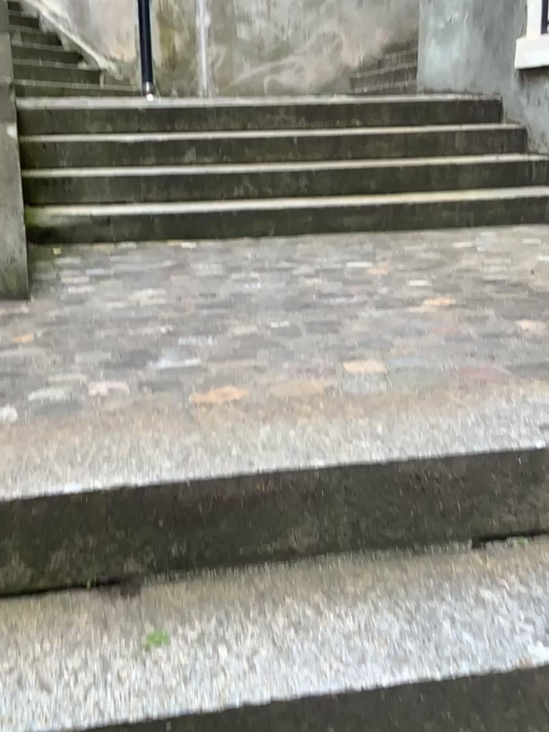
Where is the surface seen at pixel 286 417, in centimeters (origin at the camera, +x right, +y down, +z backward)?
(2, 10, -172)

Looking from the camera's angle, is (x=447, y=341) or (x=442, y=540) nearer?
(x=442, y=540)

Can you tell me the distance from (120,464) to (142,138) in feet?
11.4

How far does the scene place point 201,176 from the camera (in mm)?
4500

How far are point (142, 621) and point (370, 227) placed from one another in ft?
10.3

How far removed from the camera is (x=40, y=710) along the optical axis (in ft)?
3.83

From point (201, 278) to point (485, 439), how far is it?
1.82 meters

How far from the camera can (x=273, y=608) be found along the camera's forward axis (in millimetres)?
1404

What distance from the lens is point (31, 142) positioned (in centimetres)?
457

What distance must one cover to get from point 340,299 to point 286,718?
1.78 meters

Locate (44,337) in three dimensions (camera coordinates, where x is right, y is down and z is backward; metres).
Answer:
(-0.60, -0.08, -2.36)

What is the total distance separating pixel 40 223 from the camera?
13.4ft

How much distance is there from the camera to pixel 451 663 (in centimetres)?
127

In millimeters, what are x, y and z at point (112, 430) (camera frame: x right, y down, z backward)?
(-299, 119, -1671)

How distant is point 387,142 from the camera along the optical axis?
4923mm

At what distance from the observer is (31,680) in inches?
48.4

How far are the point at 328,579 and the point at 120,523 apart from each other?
1.12 feet

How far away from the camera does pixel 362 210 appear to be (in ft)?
14.4

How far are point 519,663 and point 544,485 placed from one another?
371 mm
